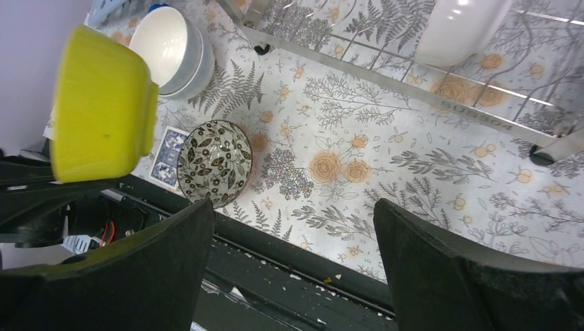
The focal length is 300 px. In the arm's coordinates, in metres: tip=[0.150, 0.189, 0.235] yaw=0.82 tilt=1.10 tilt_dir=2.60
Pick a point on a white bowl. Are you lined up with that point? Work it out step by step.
White bowl: pixel (164, 43)
Going straight down, the gripper lands at: (366, 216)
Gap right in the image: about -0.258 m
Gap up in the image: about 0.244 m
Image right, in the arm's axes = (cos(yaw), sin(yaw)) = (cos(0.82), sin(0.82)) = (0.682, 0.731)
Image up, in the arm's axes = (-sin(yaw), cos(yaw)) = (-0.731, 0.682)
Move = gap right * image right + gap up * image up = -0.258 * (0.682, 0.731) + 0.244 * (-0.731, 0.682) = (-0.354, -0.022) m
Target = tip + move = (0.150, 0.189) + (-0.354, -0.022) = (-0.204, 0.167) m
Distance to move = sqrt((-0.354)^2 + (-0.022)^2) = 0.355 m
Lined up (within 0.02 m)? 0.355 >= 0.02, so no
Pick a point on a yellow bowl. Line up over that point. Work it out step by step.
Yellow bowl: pixel (106, 91)
Going straight down, the gripper lands at: (366, 216)
Gap right in the image: about -0.114 m
Gap up in the image: about 0.070 m
Image right, in the arm's axes = (cos(yaw), sin(yaw)) = (cos(0.82), sin(0.82)) = (0.682, 0.731)
Image up, in the arm's axes = (-sin(yaw), cos(yaw)) = (-0.731, 0.682)
Move = gap right * image right + gap up * image up = -0.114 * (0.682, 0.731) + 0.070 * (-0.731, 0.682) = (-0.129, -0.036) m
Target = tip + move = (0.150, 0.189) + (-0.129, -0.036) = (0.021, 0.153) m
Distance to move = sqrt((-0.129)^2 + (-0.036)^2) = 0.134 m
Lined up already (within 0.02 m)? 0.134 >= 0.02, so no
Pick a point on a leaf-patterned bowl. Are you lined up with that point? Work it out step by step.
Leaf-patterned bowl: pixel (213, 167)
Going straight down, the gripper lands at: (366, 216)
Gap right in the image: about -0.213 m
Gap up in the image: about 0.072 m
Image right, in the arm's axes = (cos(yaw), sin(yaw)) = (cos(0.82), sin(0.82)) = (0.682, 0.731)
Image up, in the arm's axes = (-sin(yaw), cos(yaw)) = (-0.731, 0.682)
Move = gap right * image right + gap up * image up = -0.213 * (0.682, 0.731) + 0.072 * (-0.731, 0.682) = (-0.198, -0.107) m
Target = tip + move = (0.150, 0.189) + (-0.198, -0.107) = (-0.048, 0.082) m
Distance to move = sqrt((-0.198)^2 + (-0.107)^2) = 0.225 m
Lined up (within 0.02 m)? 0.225 >= 0.02, so no
